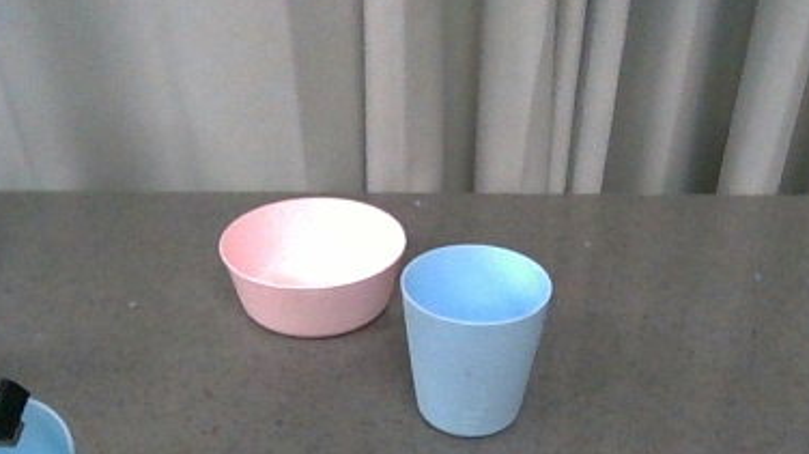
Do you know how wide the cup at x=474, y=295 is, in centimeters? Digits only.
6.9
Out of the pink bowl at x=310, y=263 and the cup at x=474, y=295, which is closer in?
cup
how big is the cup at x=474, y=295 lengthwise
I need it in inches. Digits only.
4.2
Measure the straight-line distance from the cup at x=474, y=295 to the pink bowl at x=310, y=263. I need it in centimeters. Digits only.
17.0
